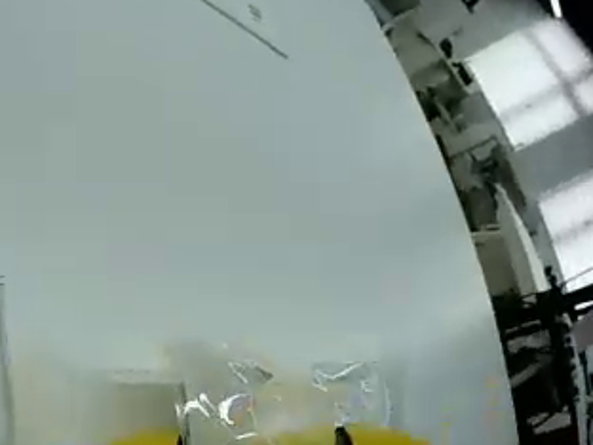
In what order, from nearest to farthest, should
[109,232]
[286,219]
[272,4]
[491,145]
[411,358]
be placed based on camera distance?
1. [109,232]
2. [286,219]
3. [411,358]
4. [272,4]
5. [491,145]

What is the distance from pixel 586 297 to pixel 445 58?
3698 mm

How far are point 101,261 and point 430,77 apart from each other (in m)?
4.815

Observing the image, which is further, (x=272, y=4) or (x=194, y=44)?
(x=272, y=4)

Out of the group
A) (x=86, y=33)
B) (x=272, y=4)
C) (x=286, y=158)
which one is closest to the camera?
(x=86, y=33)

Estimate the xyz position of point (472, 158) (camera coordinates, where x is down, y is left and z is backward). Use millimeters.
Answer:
(-795, -2164, -4586)

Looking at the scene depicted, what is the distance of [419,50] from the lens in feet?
10.826

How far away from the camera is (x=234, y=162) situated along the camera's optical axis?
203 millimetres

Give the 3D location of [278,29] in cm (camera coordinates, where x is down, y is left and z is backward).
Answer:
(-17.2, 1.4, -33.1)

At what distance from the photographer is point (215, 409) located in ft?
0.435

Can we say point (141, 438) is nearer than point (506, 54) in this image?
Yes

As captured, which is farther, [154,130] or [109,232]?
[154,130]

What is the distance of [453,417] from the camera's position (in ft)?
0.970

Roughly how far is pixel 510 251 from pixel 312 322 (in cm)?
184.2

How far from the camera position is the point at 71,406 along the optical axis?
9.4cm

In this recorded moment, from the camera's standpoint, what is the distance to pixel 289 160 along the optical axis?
24.6 cm

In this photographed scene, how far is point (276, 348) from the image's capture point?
0.171m

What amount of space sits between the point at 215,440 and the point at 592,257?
15.525 feet

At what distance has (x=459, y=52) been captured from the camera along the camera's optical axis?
494.7cm

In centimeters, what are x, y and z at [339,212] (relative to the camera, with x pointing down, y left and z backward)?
(-0.7, -2.9, -27.1)

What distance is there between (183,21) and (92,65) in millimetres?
92

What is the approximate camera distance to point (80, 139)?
5.26 inches

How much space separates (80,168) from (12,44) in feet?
0.209
